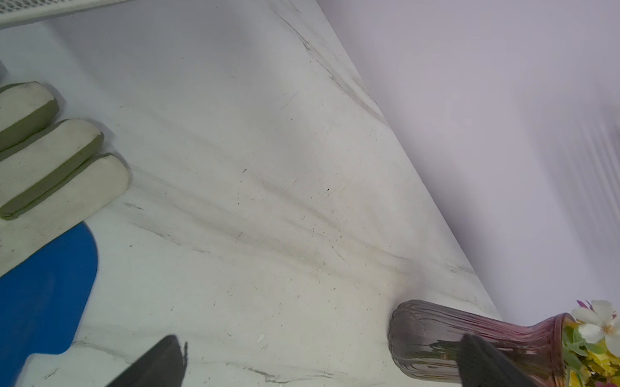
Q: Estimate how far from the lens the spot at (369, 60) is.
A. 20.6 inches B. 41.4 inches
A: A
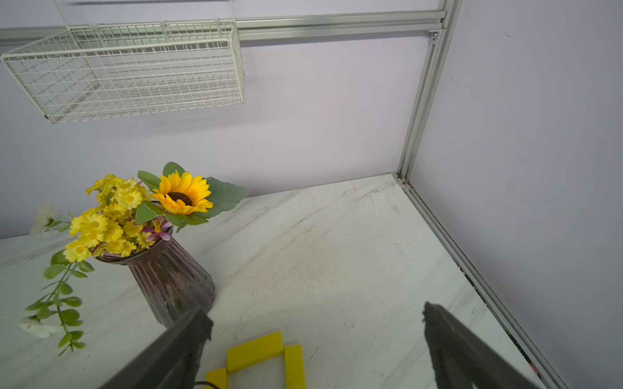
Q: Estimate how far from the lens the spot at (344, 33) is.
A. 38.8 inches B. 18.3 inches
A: B
